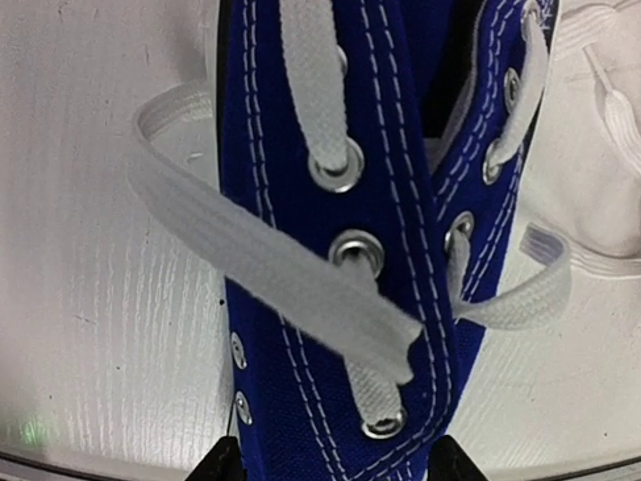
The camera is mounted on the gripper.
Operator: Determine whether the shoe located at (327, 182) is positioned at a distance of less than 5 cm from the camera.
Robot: no
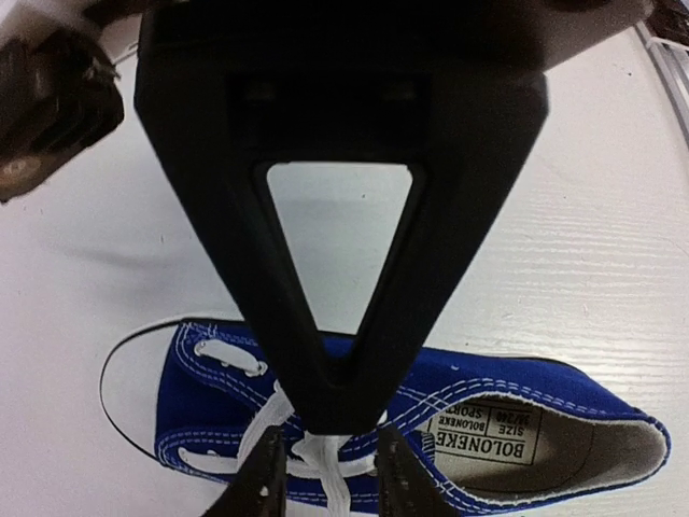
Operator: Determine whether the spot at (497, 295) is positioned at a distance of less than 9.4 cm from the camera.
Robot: no
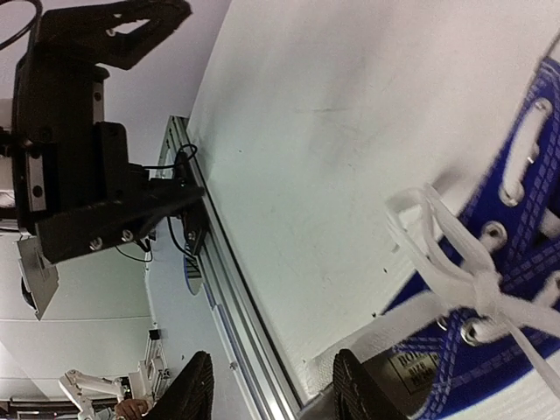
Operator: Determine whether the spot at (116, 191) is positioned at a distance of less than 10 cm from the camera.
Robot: no
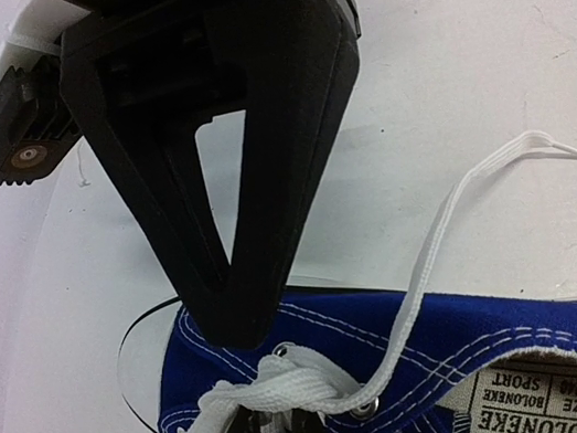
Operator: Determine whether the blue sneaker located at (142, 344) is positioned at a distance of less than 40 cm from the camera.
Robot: yes
